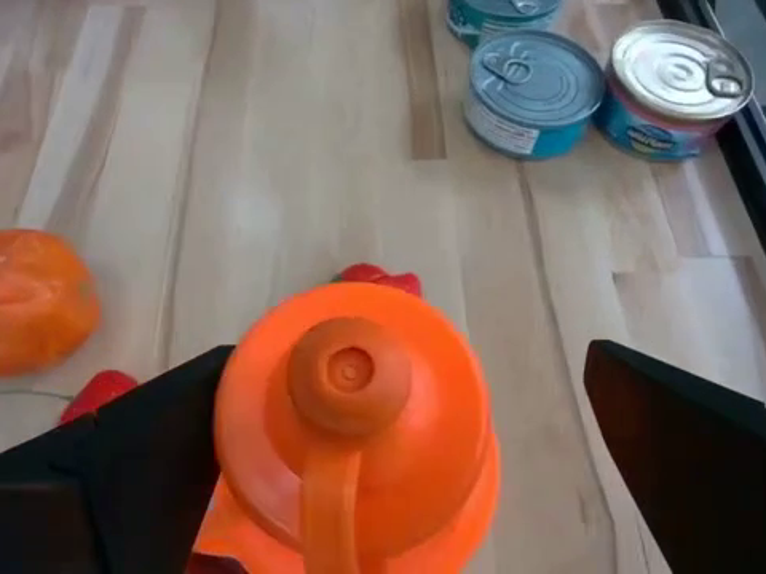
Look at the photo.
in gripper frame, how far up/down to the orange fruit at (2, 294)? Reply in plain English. It's 28 millimeters down in the gripper's frame.
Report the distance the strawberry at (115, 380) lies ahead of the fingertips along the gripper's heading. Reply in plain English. That'd be 114 millimeters.
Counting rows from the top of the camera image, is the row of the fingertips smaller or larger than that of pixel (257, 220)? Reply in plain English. The row number is larger for the fingertips.
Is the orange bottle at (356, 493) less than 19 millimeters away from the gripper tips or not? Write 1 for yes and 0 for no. 0
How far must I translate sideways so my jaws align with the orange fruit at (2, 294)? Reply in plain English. About 175 millimeters left.
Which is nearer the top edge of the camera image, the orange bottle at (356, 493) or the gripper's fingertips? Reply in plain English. The gripper's fingertips are closer to the top edge than the orange bottle at (356, 493).
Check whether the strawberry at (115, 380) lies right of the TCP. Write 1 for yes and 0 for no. 0
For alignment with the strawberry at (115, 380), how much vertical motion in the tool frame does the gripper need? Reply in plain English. I'd say 71 millimeters down.
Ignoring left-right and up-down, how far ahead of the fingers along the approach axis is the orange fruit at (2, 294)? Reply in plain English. 113 millimeters along the approach axis.
